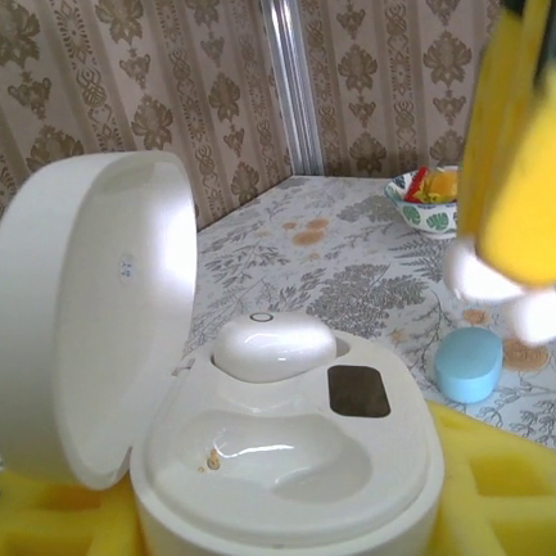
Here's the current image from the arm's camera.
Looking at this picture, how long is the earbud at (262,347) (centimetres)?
2.0 cm
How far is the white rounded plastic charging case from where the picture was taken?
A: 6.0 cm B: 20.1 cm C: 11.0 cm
A
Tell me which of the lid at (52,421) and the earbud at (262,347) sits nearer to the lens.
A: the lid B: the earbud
A
